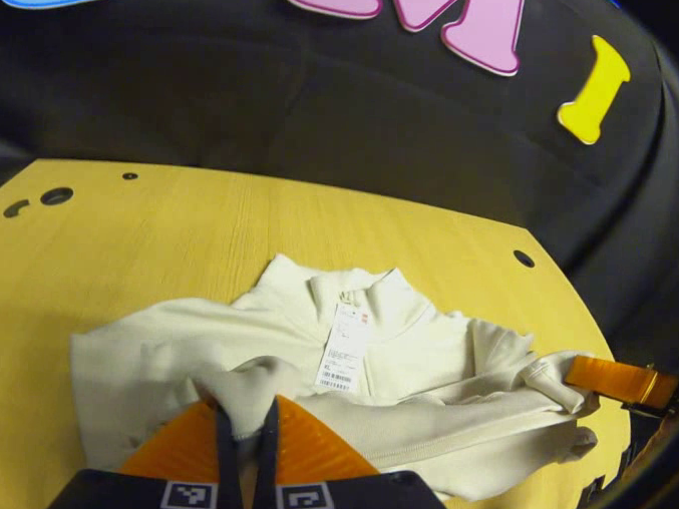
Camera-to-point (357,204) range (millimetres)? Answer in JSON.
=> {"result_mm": 533}
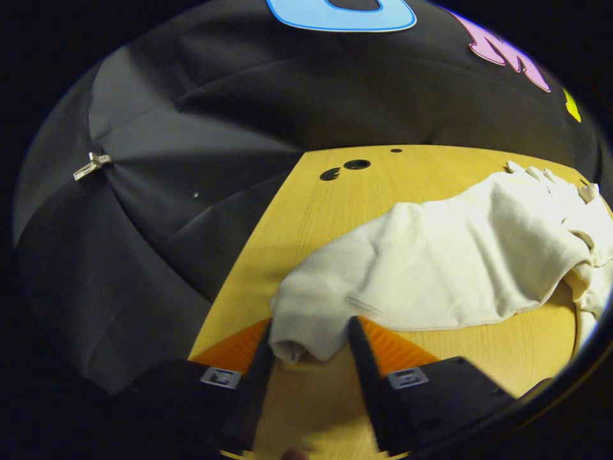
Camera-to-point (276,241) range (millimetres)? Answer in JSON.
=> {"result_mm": 263}
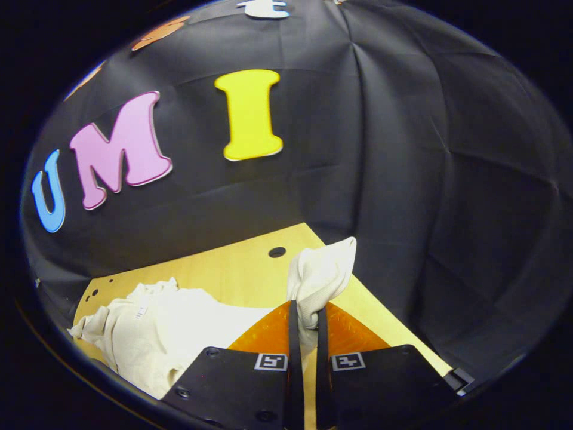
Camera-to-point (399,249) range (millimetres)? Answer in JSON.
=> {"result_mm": 591}
